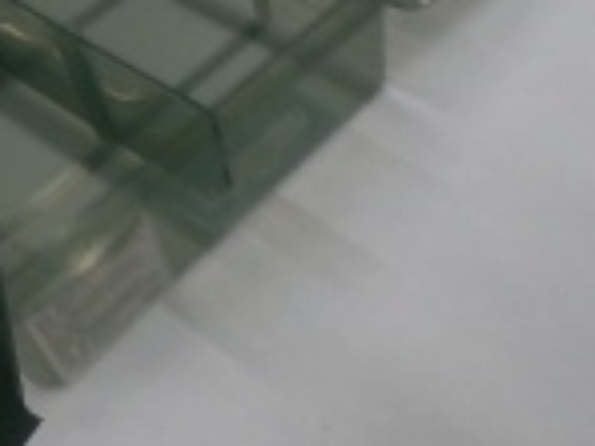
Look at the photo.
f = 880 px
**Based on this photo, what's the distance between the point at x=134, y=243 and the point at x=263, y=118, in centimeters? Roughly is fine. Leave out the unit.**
4

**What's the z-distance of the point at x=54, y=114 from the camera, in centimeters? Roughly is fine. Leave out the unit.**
26

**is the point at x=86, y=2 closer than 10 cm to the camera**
No

